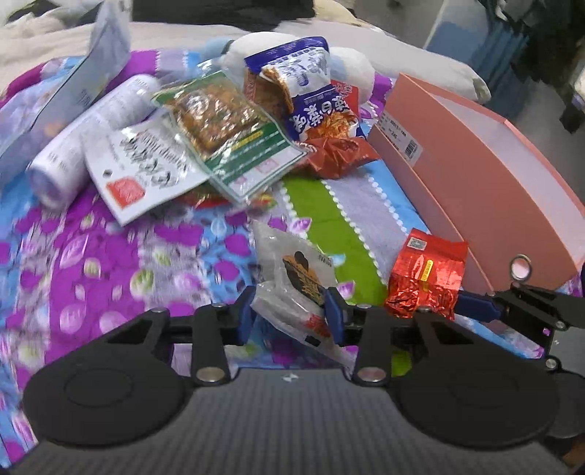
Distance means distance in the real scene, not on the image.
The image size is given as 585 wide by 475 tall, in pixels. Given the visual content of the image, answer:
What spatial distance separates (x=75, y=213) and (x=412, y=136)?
360 millimetres

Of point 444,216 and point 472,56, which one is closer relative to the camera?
point 444,216

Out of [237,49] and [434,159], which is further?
[237,49]

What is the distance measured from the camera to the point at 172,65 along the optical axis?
1.022 feet

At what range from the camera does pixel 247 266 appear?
202 millimetres

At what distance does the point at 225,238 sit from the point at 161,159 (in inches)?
3.78

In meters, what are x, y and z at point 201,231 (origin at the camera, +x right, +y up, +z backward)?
(-0.073, -0.001, -0.211)

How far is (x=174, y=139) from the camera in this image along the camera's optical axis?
0.758 ft

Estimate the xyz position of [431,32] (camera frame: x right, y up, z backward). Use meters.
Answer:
(0.988, 1.402, -1.380)

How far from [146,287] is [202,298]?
0.129 feet

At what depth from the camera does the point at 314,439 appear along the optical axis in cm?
4.0

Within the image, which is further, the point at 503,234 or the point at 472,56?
the point at 472,56

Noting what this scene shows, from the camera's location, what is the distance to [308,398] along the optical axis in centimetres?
5.2

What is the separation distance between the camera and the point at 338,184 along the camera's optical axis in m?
0.287

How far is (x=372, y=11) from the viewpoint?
152.9 centimetres

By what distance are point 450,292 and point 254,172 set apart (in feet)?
0.614

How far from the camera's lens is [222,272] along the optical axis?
0.191 metres

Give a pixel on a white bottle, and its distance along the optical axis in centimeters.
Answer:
(73, 145), 17.3 centimeters
